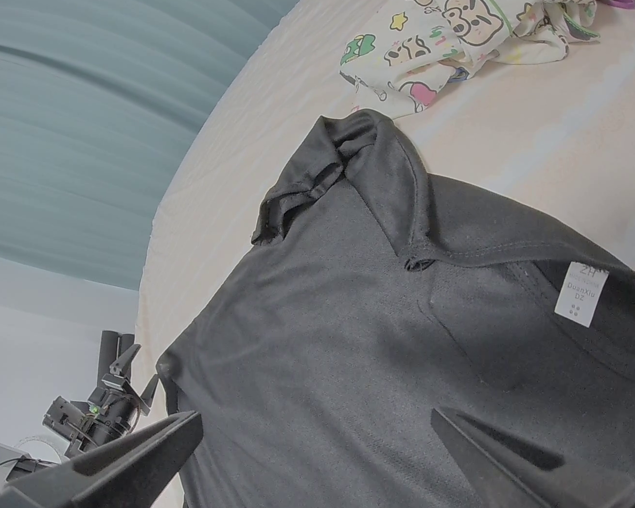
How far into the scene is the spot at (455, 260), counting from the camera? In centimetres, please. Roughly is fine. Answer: 14
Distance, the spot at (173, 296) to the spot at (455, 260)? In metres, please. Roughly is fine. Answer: 0.59
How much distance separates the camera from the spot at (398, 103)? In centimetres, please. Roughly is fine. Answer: 21
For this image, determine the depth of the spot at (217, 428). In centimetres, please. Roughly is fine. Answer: 26
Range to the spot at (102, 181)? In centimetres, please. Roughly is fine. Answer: 133
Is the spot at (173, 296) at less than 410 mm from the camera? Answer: no
